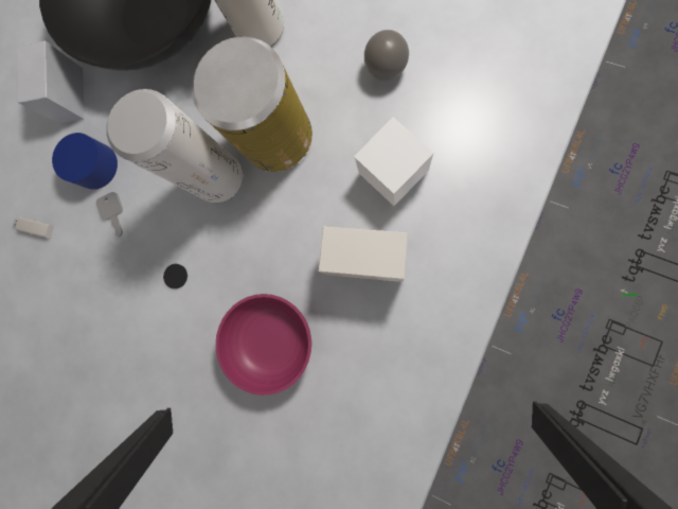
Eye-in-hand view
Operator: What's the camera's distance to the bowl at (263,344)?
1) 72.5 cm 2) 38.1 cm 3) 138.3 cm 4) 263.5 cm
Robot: 2
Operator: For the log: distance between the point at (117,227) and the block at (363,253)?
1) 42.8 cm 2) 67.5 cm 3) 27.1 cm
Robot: 3
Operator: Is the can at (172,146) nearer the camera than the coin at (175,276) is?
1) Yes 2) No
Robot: 1
